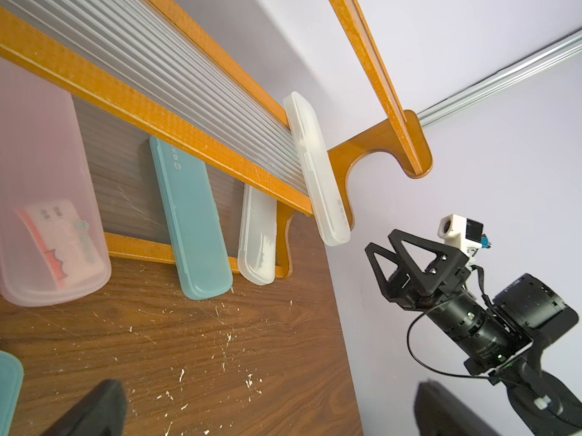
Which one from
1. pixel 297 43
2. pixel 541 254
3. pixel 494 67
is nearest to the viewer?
pixel 297 43

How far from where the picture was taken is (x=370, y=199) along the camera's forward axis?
77.2cm

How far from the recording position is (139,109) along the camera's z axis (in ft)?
0.627

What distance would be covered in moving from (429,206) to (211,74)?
58.6 centimetres

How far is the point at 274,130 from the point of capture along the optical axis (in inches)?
14.66

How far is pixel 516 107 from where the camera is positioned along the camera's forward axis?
631mm

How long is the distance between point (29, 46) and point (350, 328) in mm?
743

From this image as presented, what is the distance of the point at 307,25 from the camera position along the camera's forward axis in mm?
492

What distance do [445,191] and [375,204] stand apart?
6.34 inches

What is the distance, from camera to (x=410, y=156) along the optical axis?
38.9 centimetres

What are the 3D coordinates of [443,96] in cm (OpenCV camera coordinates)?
(35.3, -26.3, 68.2)

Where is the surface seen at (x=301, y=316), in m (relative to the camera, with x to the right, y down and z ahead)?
(0.020, 0.191, 0.581)

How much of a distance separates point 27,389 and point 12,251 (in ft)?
0.340

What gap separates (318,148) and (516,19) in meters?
0.444

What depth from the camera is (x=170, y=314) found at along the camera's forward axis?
334mm

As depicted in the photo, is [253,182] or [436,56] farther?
[436,56]

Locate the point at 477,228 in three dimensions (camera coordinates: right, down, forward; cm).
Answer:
(26.2, 1.5, 41.0)

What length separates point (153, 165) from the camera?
376 mm

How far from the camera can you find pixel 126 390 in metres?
0.267

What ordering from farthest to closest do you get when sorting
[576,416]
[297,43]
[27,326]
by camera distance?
1. [297,43]
2. [576,416]
3. [27,326]

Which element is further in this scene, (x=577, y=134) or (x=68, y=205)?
(x=577, y=134)

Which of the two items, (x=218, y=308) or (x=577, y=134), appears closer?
(x=218, y=308)

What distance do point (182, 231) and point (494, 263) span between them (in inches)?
24.41
